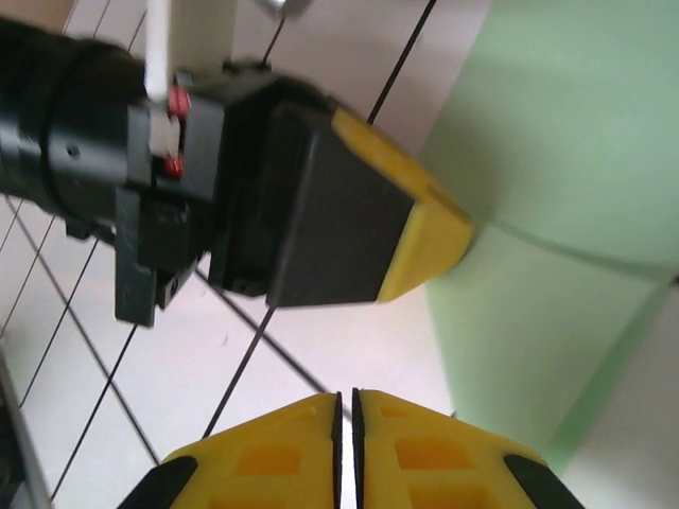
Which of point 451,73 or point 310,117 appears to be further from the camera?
point 451,73

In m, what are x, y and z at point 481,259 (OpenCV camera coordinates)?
(0.052, 0.000, 0.152)

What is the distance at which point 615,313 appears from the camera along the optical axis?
0.125 metres

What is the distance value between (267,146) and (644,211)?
11.4 cm

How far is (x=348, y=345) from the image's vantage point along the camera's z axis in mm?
177

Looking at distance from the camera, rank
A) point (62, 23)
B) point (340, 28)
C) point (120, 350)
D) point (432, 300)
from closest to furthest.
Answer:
1. point (432, 300)
2. point (340, 28)
3. point (120, 350)
4. point (62, 23)

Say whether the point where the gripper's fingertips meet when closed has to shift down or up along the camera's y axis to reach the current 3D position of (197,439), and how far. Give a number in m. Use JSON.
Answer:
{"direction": "down", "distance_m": 0.060}

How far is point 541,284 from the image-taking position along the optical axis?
0.139 m

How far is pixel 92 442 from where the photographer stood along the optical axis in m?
0.274

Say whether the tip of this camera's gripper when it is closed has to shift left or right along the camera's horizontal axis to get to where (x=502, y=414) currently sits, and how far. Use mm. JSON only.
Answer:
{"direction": "right", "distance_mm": 52}

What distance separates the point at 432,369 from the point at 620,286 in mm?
67

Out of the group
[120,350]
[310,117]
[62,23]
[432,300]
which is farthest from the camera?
[62,23]

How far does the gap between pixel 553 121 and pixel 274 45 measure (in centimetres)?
17.4

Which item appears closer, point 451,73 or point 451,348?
point 451,348

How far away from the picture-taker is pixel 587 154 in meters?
0.139

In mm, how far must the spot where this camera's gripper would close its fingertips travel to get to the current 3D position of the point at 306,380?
96

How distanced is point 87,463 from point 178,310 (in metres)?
0.127

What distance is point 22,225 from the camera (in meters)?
0.438

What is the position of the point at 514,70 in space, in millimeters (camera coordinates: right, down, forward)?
(67, -73, 160)

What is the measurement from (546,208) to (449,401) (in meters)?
0.075

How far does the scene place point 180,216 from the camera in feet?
0.323

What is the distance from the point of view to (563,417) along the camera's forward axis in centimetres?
12.7

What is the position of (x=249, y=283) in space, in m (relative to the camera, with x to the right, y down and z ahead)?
(-0.029, 0.008, 0.136)

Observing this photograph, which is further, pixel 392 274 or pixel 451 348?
pixel 451 348

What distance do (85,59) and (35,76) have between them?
14 millimetres

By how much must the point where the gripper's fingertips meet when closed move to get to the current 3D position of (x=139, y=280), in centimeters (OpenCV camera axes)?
(-5.4, -2.9, 1.5)

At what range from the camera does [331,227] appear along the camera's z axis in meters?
0.120
